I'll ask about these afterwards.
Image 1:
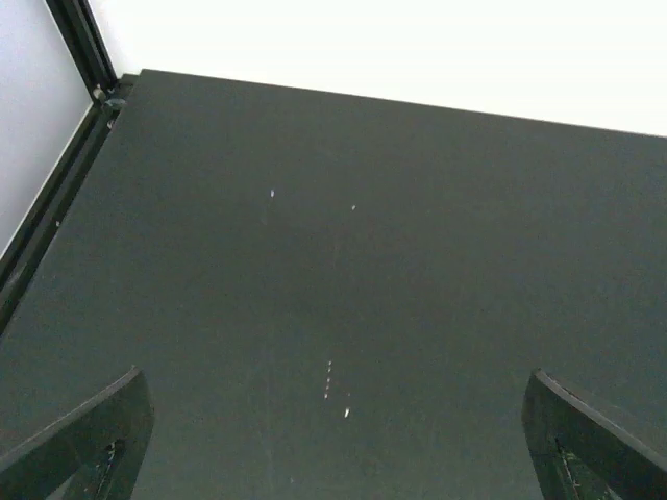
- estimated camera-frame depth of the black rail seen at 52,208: 40.5 cm
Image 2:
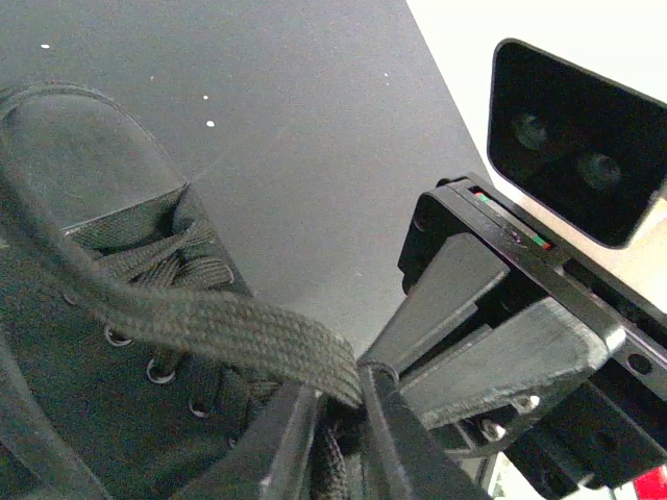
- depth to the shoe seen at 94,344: 11.6 cm
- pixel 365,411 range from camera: 8.0 cm
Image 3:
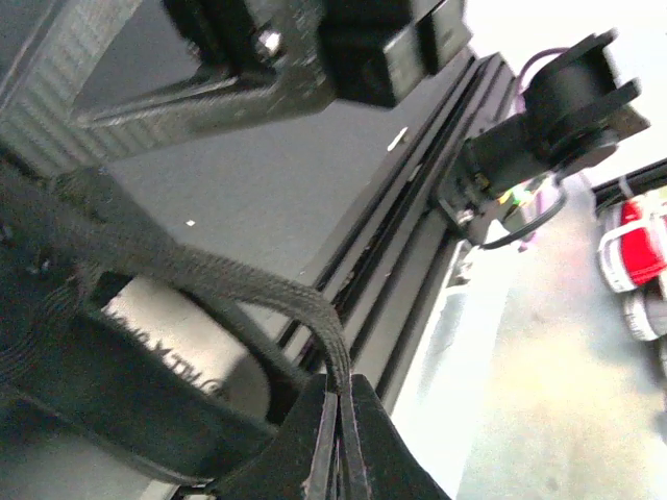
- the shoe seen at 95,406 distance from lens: 13.1 cm
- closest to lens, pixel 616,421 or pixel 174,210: Pixel 174,210
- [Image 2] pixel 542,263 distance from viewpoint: 11.9 cm
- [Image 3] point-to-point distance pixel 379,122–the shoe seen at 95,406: 29.9 cm
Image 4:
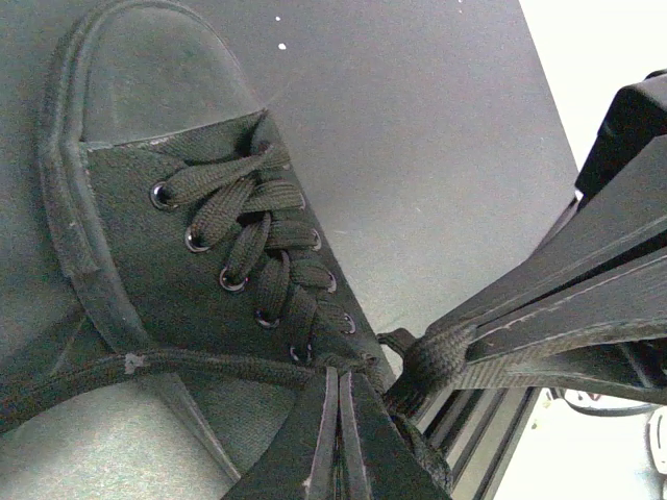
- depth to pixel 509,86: 46.6 cm
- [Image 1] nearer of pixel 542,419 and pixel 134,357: Pixel 542,419
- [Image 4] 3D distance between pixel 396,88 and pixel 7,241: 25.8 cm
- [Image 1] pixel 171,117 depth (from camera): 46.8 cm
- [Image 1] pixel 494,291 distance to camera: 39.3 cm
